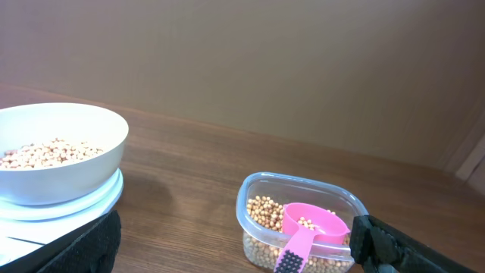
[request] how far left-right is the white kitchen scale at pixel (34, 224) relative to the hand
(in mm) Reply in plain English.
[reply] Best guess: 221 millimeters left.
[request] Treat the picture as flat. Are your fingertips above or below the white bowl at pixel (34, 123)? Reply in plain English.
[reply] The fingertips appear below the white bowl at pixel (34, 123) in the picture.
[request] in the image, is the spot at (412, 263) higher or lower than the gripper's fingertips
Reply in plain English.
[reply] In the image, the spot at (412, 263) appears lower than the gripper's fingertips.
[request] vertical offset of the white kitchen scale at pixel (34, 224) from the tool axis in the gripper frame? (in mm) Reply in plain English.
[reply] Move the gripper 123 millimeters down.
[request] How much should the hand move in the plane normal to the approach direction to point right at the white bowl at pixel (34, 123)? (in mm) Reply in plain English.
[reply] Shift 286 millimeters left and 53 millimeters down.
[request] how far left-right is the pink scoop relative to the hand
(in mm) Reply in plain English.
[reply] Best guess: 51 millimeters right.
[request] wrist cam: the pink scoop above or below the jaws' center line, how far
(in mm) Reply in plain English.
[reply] Target offset 113 millimeters down.
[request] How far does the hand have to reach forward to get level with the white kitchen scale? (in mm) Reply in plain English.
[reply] 125 millimeters ahead.
